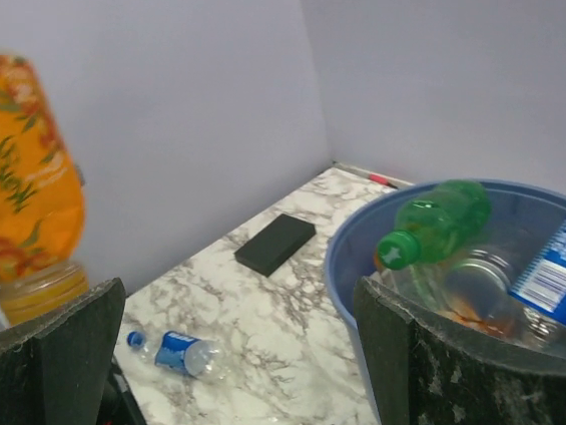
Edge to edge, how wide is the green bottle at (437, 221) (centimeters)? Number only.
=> 5.9
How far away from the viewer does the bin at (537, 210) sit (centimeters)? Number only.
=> 38.6
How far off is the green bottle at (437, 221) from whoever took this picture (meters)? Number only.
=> 0.342
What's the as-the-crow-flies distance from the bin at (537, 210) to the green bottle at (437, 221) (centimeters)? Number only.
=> 13.1
